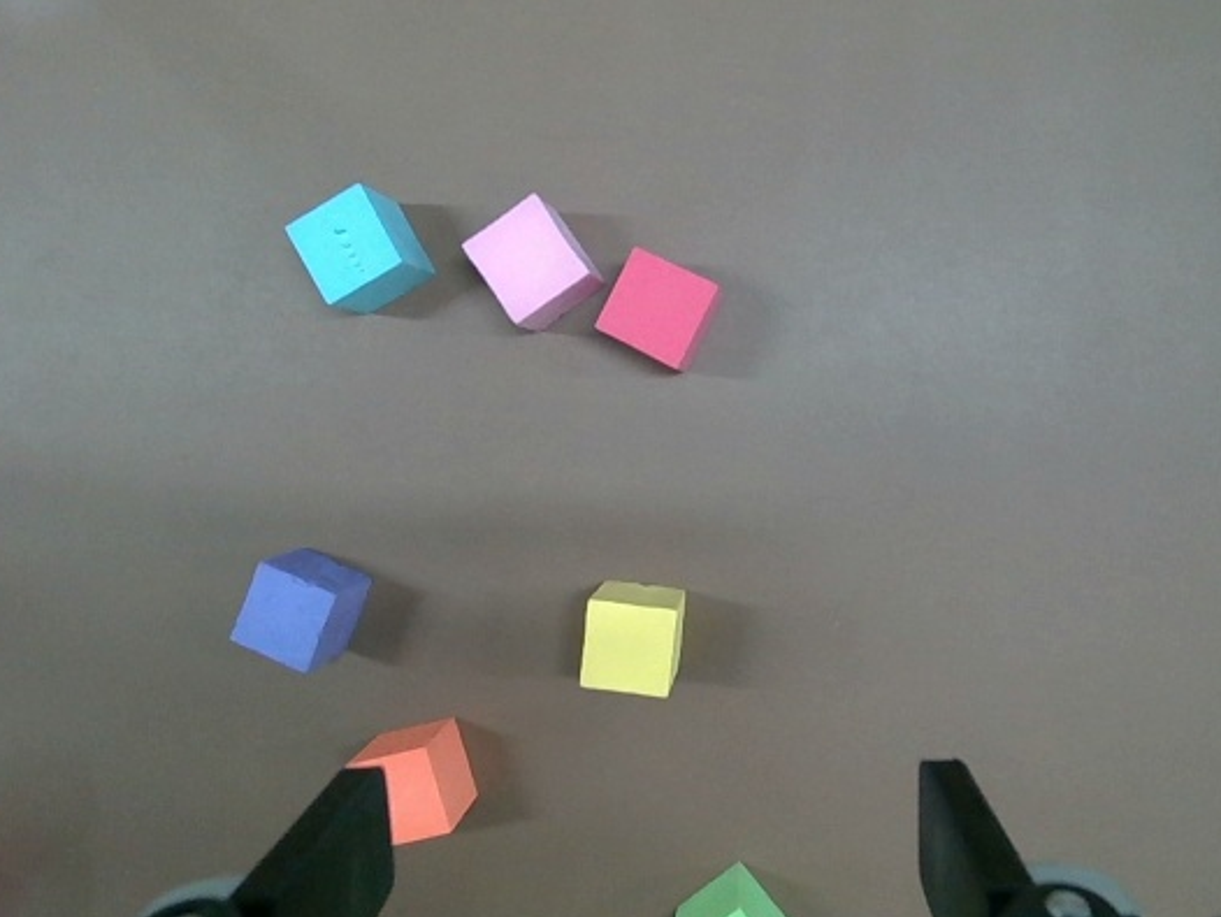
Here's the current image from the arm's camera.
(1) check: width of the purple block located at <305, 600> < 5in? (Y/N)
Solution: Y
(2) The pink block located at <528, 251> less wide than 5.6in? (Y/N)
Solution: Y
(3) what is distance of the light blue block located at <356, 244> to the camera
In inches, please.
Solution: About 22.8in
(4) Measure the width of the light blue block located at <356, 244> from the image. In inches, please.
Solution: About 2.8in
